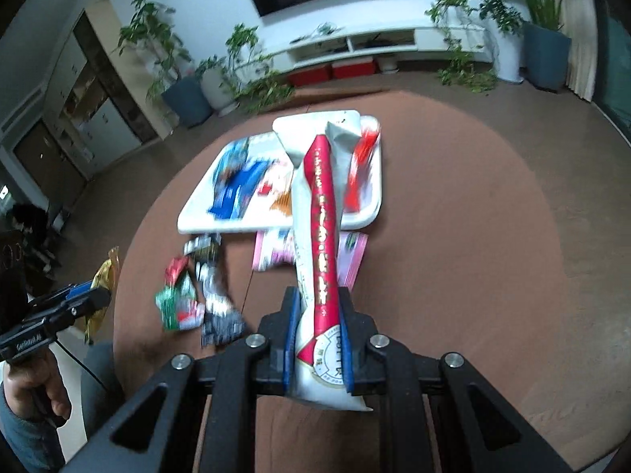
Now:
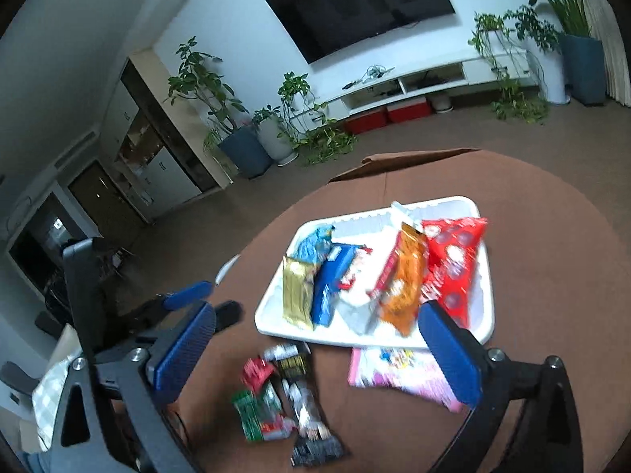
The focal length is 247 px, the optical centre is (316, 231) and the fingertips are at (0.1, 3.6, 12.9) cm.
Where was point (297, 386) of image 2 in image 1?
[205, 266]
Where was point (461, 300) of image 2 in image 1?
[353, 191]
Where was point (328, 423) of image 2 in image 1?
[233, 303]
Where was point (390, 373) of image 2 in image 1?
[284, 250]
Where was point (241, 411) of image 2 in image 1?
[161, 305]
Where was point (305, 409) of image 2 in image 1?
[211, 287]
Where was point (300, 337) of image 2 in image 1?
[213, 229]
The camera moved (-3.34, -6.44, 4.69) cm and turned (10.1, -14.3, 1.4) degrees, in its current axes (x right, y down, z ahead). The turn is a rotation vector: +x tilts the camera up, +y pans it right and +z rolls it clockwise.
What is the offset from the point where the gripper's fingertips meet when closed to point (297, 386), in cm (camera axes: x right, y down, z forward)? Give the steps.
Match in image 1: (205, 266)
Lens distortion: too large to triangulate
Estimated depth ≈ 19.7 cm
Right of the camera ≈ -1.8 cm
Down from the camera ≈ 14.5 cm
From the fingertips = (right, down, depth) - fingertips = (-1.8, 14.5, 19.7) - (0.1, 3.6, 12.9) = (-1.9, 10.9, 6.8) cm
If I closed now, would that point be between the fingertips? no
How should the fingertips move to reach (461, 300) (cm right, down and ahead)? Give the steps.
Match in image 1: (353, 191)
Lens distortion: too large to triangulate
Estimated depth ≈ 18.4 cm
Right of the camera ≈ 12.7 cm
Down from the camera ≈ 6.1 cm
From the fingertips = (right, down, depth) - fingertips = (12.7, 6.1, 18.4) - (0.1, 3.6, 12.9) = (12.6, 2.5, 5.5) cm
If I closed now, would that point be between the fingertips? no
